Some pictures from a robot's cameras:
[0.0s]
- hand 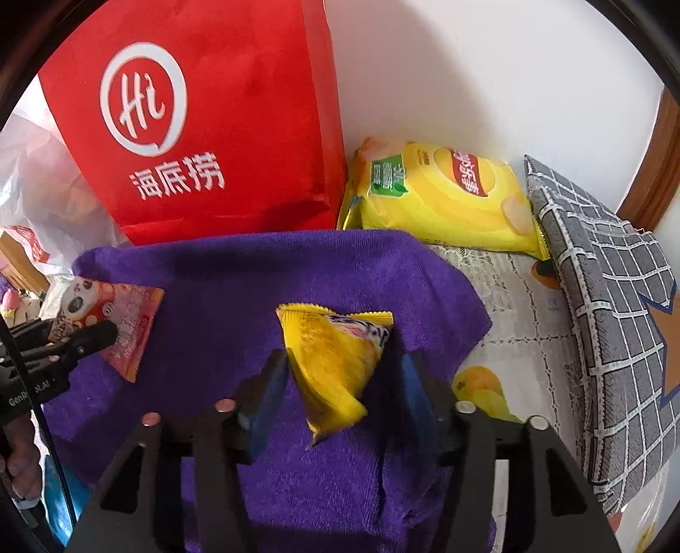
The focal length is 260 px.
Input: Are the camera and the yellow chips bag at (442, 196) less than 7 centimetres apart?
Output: No.
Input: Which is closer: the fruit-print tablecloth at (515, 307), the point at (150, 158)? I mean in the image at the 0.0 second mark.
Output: point at (150, 158)
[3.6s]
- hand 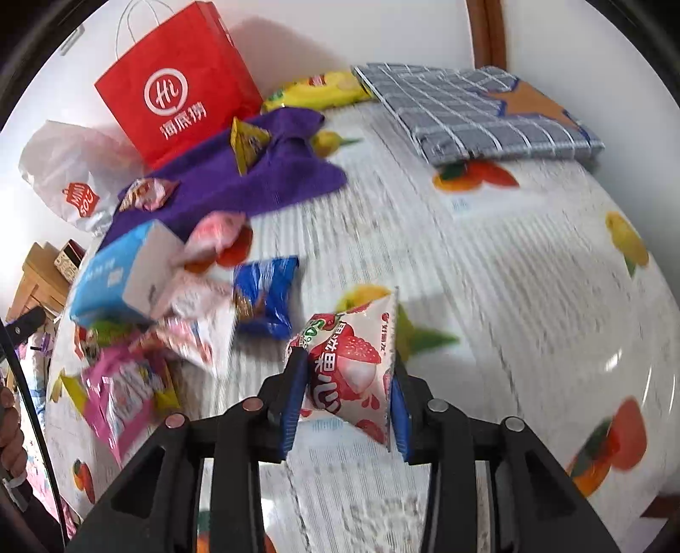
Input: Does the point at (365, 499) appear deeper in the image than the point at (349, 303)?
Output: No.
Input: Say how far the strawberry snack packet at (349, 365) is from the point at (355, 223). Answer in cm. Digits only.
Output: 12.4
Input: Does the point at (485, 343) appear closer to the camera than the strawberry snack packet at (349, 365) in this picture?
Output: No.
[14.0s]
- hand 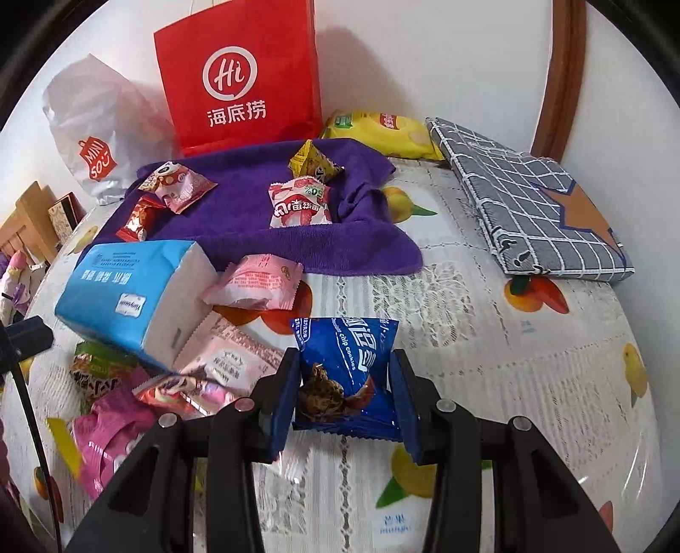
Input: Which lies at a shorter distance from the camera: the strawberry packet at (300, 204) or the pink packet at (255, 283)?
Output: pink packet
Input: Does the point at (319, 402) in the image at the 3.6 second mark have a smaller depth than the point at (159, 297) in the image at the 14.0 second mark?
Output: Yes.
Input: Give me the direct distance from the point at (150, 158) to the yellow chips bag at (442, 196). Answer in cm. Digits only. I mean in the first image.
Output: 21.7
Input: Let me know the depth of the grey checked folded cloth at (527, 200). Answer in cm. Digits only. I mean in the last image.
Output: 26.5
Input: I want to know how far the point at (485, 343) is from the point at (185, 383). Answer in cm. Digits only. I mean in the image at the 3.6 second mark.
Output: 19.9
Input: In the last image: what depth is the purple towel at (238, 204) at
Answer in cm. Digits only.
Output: 27.6
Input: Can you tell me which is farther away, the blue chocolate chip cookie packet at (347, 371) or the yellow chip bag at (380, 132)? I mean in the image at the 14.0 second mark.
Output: yellow chip bag
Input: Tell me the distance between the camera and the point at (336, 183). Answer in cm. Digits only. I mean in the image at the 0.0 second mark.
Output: 17.8
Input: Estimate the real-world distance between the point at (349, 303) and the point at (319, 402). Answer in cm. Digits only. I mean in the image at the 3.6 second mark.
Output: 7.1
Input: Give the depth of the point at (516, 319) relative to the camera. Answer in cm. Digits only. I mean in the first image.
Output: 16.4
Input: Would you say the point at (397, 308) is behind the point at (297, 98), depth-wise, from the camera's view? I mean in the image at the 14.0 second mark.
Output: No.
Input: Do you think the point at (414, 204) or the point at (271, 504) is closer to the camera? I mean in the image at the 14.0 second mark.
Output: point at (271, 504)
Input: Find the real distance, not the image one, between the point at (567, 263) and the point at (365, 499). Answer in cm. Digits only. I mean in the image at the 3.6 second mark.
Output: 19.6
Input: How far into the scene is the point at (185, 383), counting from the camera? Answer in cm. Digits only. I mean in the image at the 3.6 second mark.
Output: 15.6
